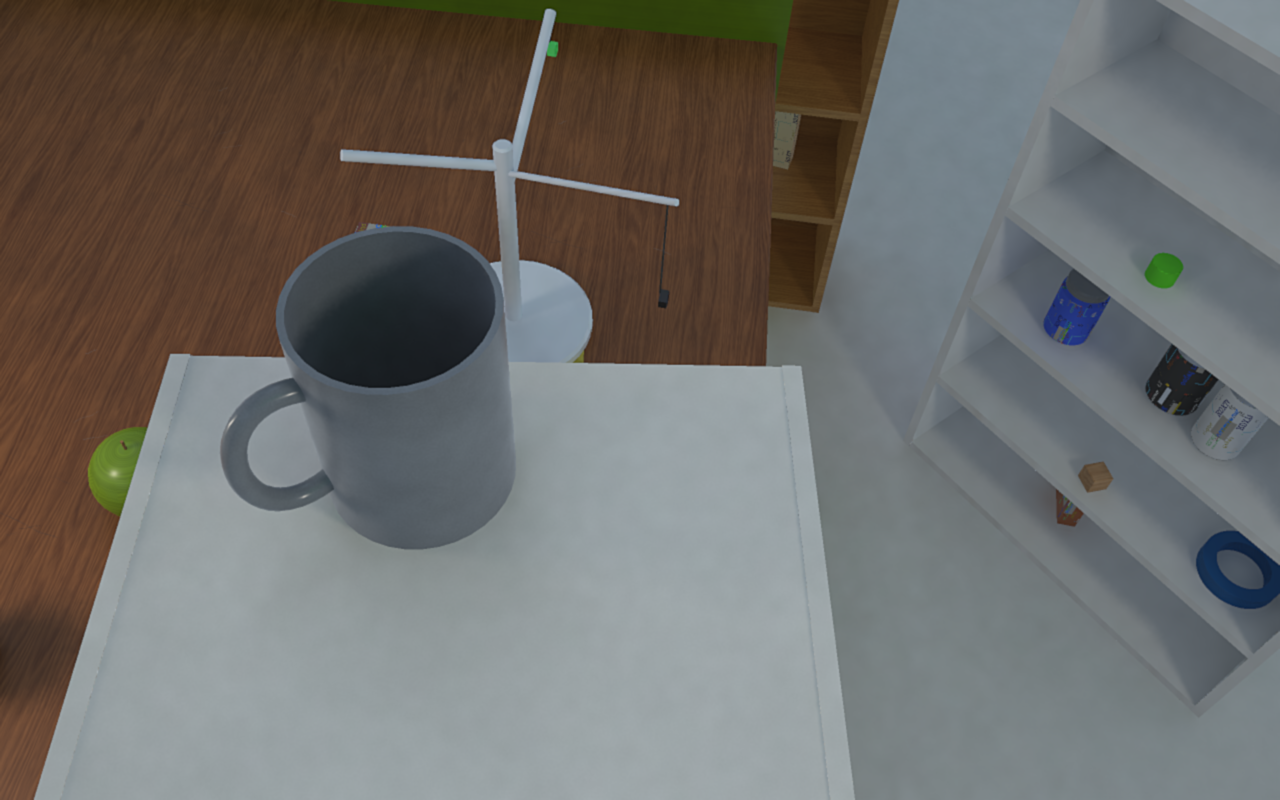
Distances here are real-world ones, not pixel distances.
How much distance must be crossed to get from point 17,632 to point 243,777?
57.4 cm

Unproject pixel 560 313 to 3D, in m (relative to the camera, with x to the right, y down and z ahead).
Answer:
(-0.077, -0.084, 1.095)

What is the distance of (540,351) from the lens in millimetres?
1066

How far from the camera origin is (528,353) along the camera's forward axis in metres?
1.063

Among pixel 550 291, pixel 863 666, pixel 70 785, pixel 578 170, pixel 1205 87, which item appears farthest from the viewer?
pixel 863 666

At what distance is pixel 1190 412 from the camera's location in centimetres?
155.5

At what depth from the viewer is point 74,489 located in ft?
3.184

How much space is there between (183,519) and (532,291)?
0.643 meters

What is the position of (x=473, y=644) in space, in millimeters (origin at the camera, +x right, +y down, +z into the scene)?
(-68, 100, 465)

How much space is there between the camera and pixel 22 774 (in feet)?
2.706

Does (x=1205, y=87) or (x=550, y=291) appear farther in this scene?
(x=1205, y=87)

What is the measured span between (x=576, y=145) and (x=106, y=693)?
36.29 inches

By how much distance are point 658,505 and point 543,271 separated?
2.135 feet

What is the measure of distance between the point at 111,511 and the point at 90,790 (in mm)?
551

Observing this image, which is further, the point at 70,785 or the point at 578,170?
the point at 578,170

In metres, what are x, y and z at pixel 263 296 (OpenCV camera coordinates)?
(-0.369, -0.101, 1.111)

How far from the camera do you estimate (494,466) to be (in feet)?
1.561

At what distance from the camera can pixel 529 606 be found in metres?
0.477

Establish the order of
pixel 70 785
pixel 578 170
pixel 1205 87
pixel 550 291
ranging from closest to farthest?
pixel 70 785, pixel 550 291, pixel 578 170, pixel 1205 87

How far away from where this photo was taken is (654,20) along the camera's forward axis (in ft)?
4.546

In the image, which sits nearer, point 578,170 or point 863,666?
point 578,170

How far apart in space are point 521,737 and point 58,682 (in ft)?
1.932

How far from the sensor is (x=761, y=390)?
551 millimetres
